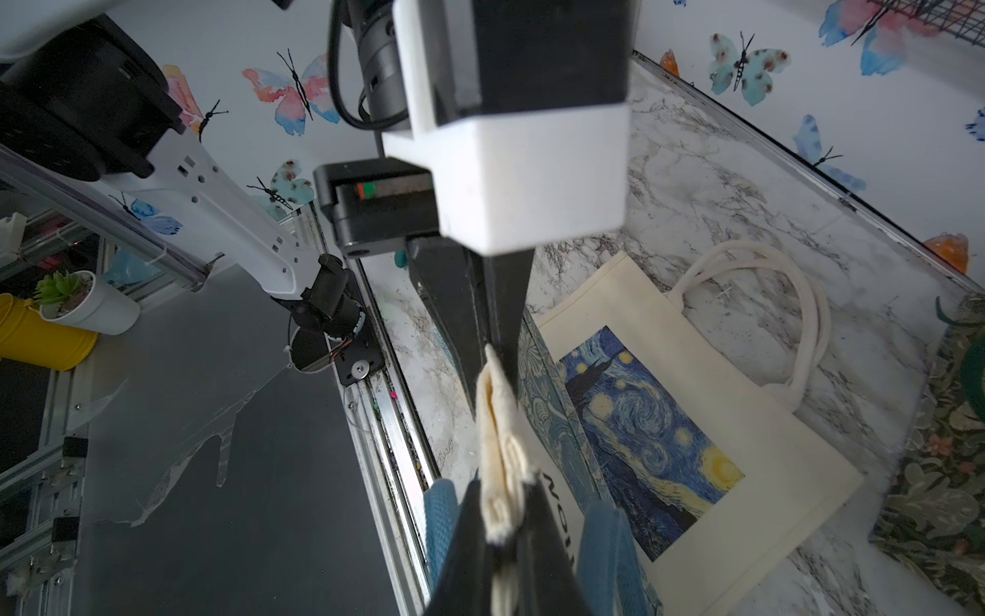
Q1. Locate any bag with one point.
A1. (497, 417)

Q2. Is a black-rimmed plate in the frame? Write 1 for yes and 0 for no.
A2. 0

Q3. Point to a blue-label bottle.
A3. not found

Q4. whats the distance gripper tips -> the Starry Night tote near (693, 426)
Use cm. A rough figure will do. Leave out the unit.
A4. 43

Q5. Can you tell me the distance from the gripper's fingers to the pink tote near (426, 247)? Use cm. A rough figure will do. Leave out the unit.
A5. not found

